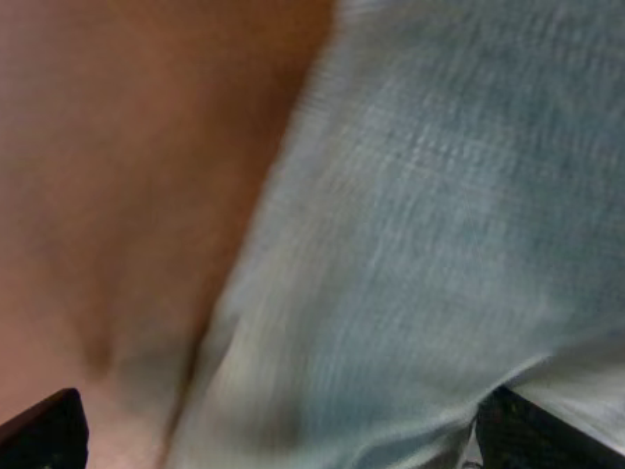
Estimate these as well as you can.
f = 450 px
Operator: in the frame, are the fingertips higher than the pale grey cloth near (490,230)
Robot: No
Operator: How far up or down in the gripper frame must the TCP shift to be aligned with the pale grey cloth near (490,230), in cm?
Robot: Up 3.4 centimetres
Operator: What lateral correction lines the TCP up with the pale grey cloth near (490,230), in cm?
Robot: Right 4.4 centimetres
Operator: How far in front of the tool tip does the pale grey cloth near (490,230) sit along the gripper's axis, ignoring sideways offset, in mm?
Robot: 17 millimetres
